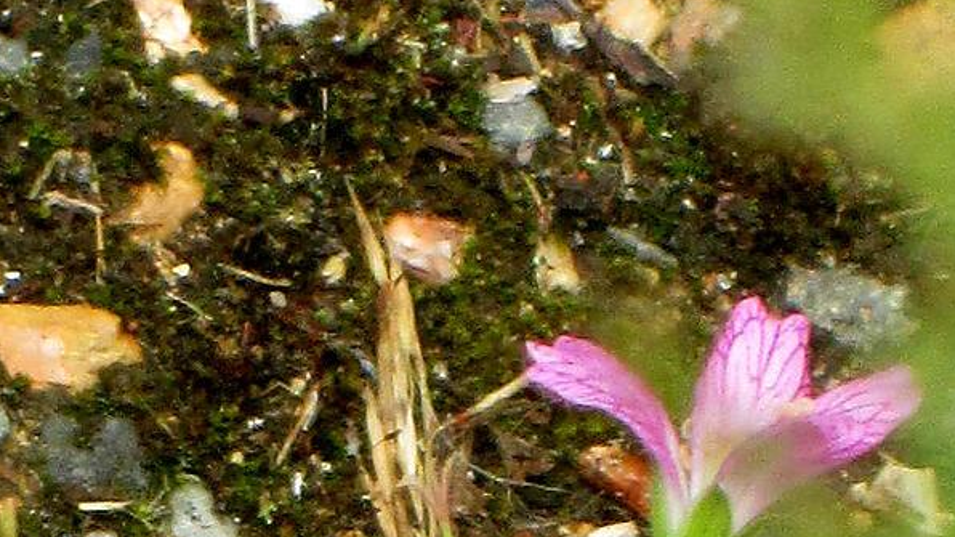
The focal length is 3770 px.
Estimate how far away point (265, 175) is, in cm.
42.3
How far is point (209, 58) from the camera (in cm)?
42.8
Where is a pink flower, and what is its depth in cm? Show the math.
Location: (734, 414)
Edges: (529, 379), (904, 419)
Size in pixels = sqrt((904 - 529)**2 + (419 - 379)**2) = 377 px
True size ~ 3.0 cm
Depth = focal length * true size / size in pixels = 3770 * 3.0 / 377 = 30.0 cm
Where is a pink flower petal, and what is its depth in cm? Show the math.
Location: (816, 440)
Edges: (725, 494), (917, 380)
Size in pixels = sqrt((917 - 725)**2 + (494 - 380)**2) = 223 px
True size ~ 1.7 cm
Depth = focal length * true size / size in pixels = 3770 * 1.7 / 223 = 28.7 cm
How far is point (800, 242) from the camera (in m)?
0.427
